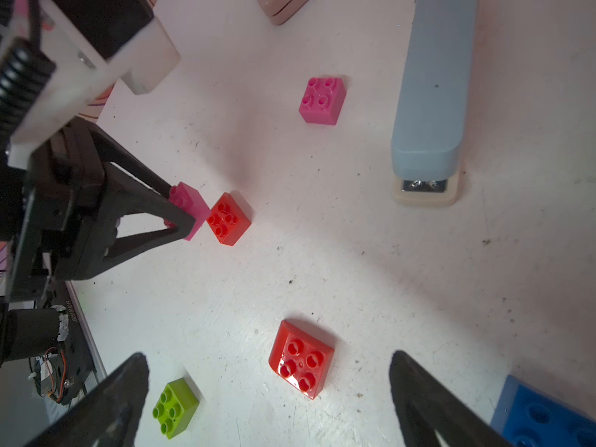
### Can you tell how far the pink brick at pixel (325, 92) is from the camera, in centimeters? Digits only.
22.7

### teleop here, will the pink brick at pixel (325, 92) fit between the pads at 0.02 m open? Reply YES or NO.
NO

